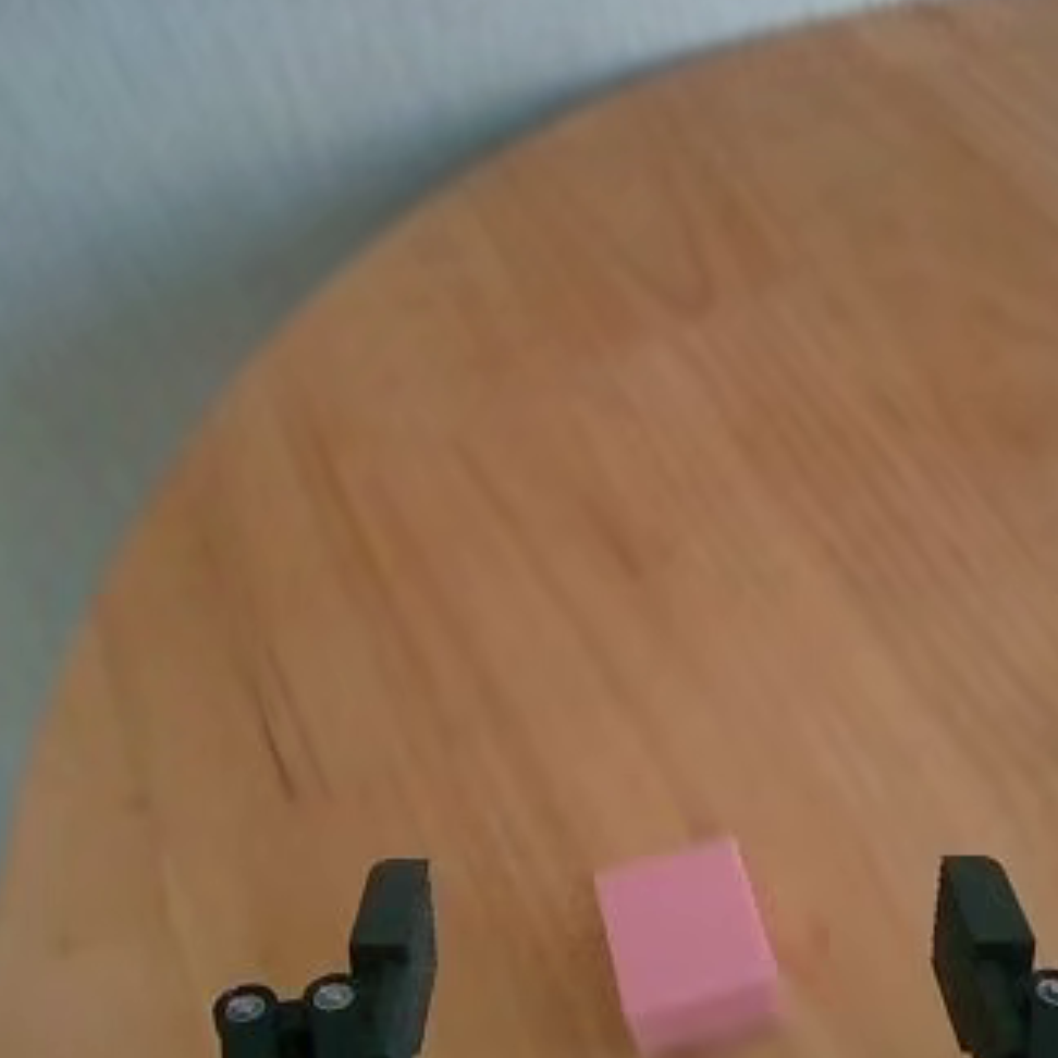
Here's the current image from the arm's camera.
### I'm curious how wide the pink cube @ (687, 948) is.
1.2in

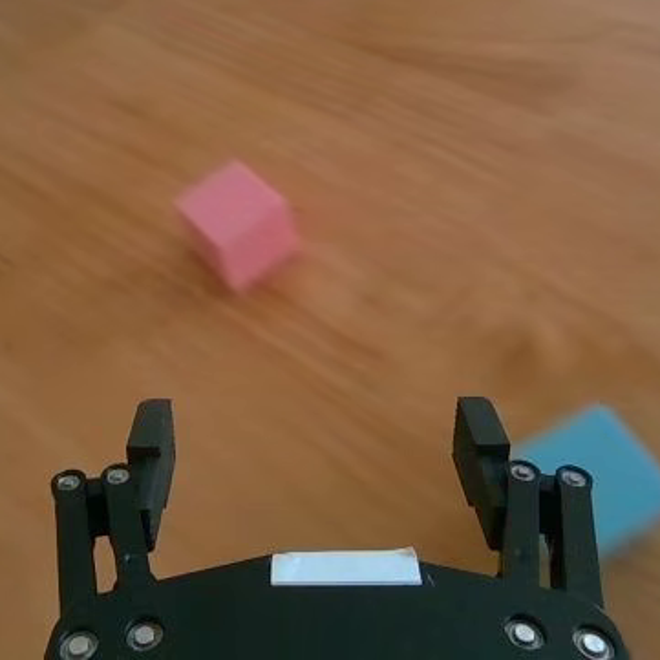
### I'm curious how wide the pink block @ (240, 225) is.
1.4in

